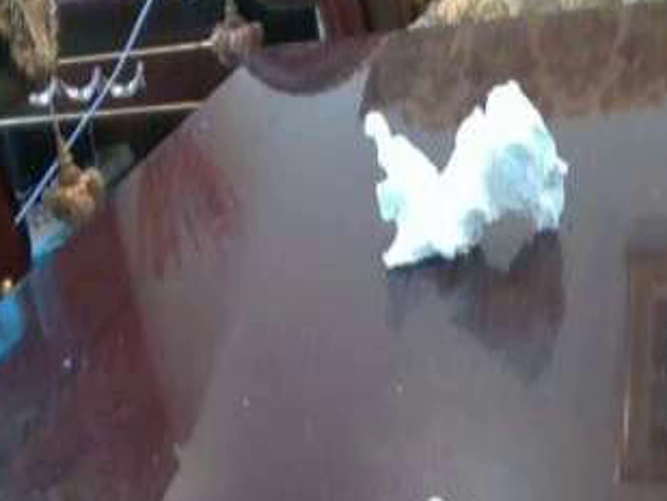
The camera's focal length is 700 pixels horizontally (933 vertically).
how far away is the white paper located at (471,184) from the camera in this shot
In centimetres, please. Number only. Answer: 35.3
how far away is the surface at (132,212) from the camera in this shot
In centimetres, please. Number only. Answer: 49.3
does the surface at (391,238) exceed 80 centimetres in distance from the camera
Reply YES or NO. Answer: NO
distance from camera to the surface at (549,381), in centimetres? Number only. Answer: 28.1
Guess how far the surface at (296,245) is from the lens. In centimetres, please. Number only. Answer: 41.3
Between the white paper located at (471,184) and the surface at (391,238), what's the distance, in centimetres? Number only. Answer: 6.1
